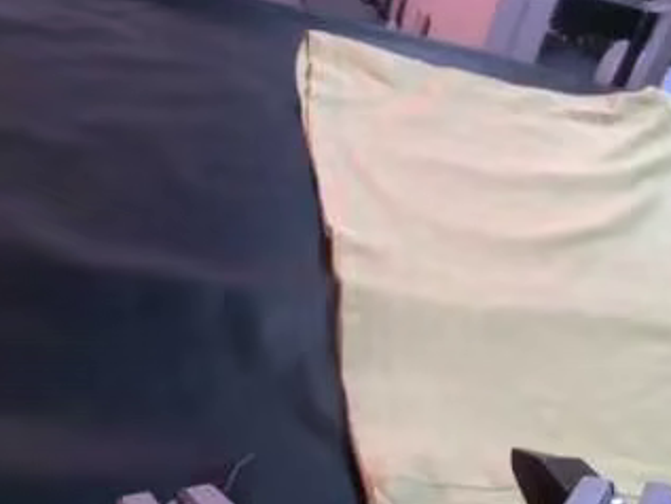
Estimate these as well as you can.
camera-to-point at <405, 41> minus camera-to-point at <153, 314>? Use a full sentence.
Answer:
The depth of the point at <405, 41> minus the depth of the point at <153, 314> comes out to 36.4cm.
camera-to-point at <492, 322> minus camera-to-point at <9, 333>? Use a full sentence.
Answer:
The depth of the point at <492, 322> minus the depth of the point at <9, 333> comes out to 7.2cm.
camera-to-point at <255, 20> minus camera-to-point at <191, 81>? Use a full sentence.
Answer:
The depth of the point at <255, 20> minus the depth of the point at <191, 81> comes out to 11.9cm.
